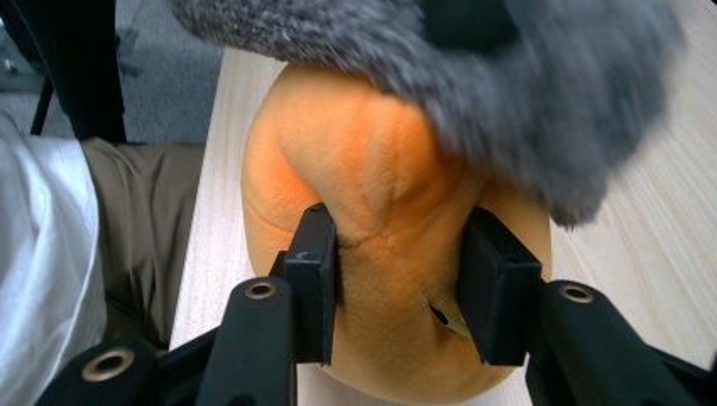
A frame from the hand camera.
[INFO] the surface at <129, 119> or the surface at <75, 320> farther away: The surface at <129, 119>
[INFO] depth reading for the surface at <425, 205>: 3.1 inches
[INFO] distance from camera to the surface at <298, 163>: 3.3 inches
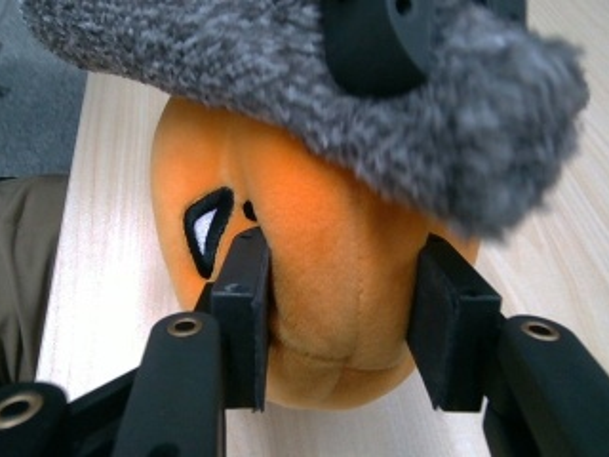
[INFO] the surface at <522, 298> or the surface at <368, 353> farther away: The surface at <522, 298>
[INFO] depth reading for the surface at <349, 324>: 3.3 inches
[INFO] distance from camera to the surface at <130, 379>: 2.5 inches
